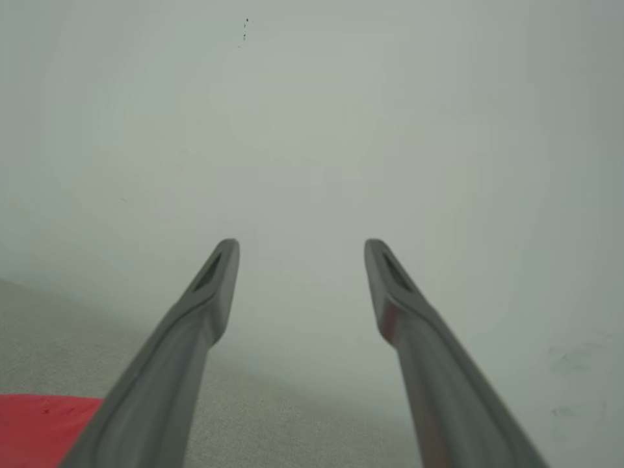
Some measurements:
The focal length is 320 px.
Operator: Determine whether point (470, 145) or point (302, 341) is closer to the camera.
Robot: point (470, 145)
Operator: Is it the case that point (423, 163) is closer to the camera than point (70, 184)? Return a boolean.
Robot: true
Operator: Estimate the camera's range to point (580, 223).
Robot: 0.478 meters
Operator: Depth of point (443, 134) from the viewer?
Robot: 0.498 meters
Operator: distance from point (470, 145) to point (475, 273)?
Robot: 0.203 meters
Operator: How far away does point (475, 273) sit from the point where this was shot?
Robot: 0.517 meters
